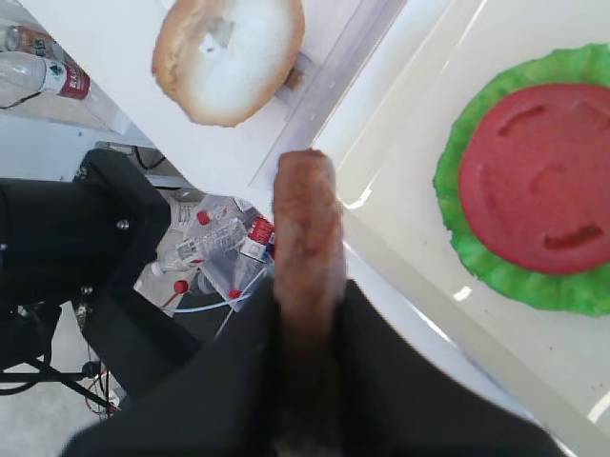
Could you estimate how far the patty at (307, 228) is from the camera?
0.102 meters
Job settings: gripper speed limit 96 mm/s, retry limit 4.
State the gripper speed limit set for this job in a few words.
96 mm/s
For this image, determine the depth of the surface at (432, 391).
0.069 meters
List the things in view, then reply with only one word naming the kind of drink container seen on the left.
Bottles
closer one? the surface at (193, 407) / the surface at (117, 36)
The surface at (193, 407)
What's the distance from my viewpoint to the surface at (246, 256)?
1.149 meters
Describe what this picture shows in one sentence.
A wrist camera looks down past a blurry brown gripper finger at a white tray holding a red disc on a frilly green piece, with a tan-edged bun-like item on a white surface nearby and plastic bottles below.
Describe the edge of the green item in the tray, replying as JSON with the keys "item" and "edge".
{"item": "green item", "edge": "ruffled"}
